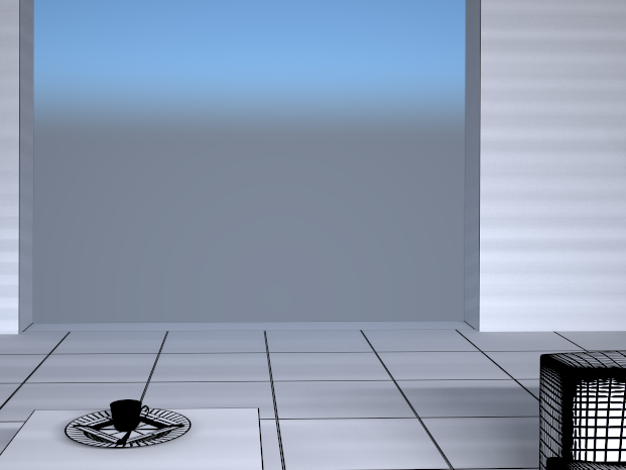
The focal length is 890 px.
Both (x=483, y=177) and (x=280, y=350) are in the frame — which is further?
(x=483, y=177)

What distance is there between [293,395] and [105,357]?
1.25 meters

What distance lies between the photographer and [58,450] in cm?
227

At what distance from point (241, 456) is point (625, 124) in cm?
418

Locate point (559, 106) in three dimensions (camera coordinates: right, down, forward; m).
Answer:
(1.54, -0.81, 5.57)

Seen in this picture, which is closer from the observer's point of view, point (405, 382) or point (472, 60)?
point (405, 382)

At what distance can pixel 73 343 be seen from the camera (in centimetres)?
521

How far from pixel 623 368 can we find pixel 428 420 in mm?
1447

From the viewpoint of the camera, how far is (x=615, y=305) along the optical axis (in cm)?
573

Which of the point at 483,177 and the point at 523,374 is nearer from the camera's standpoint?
the point at 523,374

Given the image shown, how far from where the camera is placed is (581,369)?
2.51 metres

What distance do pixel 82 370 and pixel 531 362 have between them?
7.78ft

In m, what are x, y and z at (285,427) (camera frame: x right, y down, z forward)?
(-0.11, 0.78, 3.74)

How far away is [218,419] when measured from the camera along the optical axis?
2.54m

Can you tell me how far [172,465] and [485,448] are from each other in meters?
1.70

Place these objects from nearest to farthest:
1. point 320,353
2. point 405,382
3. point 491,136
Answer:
point 405,382 < point 320,353 < point 491,136

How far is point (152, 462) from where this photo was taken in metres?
2.20

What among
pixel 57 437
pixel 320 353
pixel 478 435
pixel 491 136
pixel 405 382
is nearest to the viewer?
pixel 57 437

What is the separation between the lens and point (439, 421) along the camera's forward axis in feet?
12.6

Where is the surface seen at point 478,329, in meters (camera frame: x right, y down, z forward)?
(1.03, 0.58, 5.68)

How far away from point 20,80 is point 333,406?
2.83 metres

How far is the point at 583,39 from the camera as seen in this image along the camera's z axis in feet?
18.2

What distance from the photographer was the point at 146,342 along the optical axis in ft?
17.3
